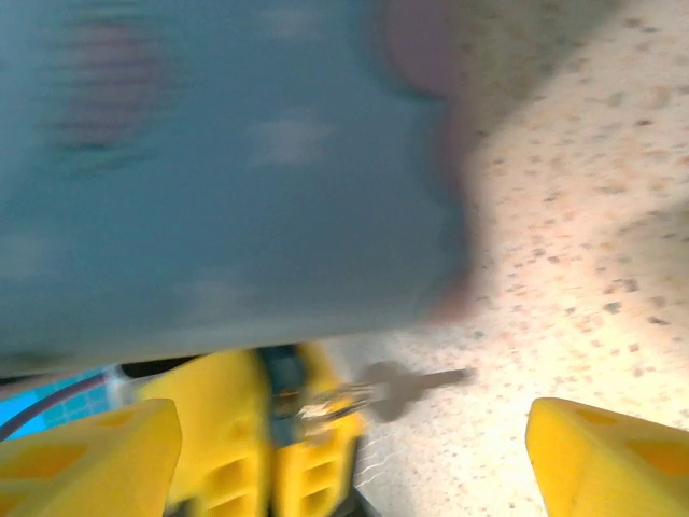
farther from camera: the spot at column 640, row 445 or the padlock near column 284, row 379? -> the padlock near column 284, row 379
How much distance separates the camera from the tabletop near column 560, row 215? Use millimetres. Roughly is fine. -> around 121 mm
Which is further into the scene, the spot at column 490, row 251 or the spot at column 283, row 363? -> the spot at column 490, row 251
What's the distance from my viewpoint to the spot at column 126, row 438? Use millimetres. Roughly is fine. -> around 74 mm
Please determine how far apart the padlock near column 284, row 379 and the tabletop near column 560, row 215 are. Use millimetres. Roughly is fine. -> around 89 mm
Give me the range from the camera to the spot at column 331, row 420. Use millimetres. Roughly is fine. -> around 116 mm
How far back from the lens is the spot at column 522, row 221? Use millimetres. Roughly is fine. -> around 135 mm
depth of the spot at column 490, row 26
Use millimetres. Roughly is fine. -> around 120 mm
